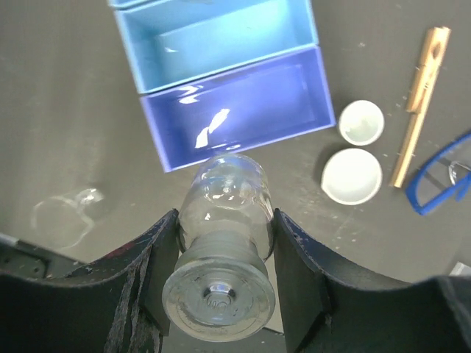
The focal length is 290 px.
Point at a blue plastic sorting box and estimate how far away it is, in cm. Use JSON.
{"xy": [243, 103], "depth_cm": 33.5}
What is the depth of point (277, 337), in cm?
39.2
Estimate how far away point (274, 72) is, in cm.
32.7
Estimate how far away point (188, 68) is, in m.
0.329
